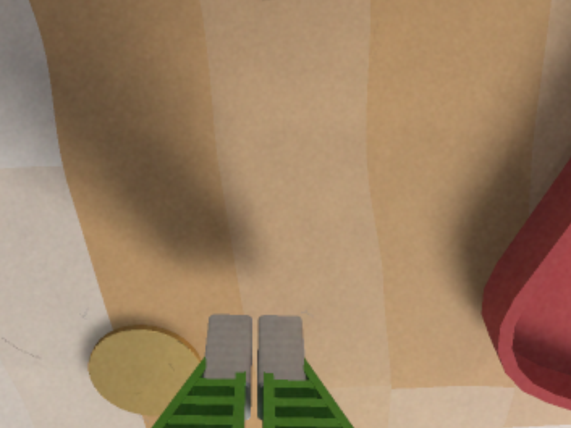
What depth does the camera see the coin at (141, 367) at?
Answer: 5.3 inches
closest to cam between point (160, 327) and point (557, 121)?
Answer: point (557, 121)
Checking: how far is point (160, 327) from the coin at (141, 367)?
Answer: 0.4 inches
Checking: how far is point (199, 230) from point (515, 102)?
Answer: 2.4 inches
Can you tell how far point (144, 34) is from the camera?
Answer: 4.1 inches
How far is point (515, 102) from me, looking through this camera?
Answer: 4.3 inches
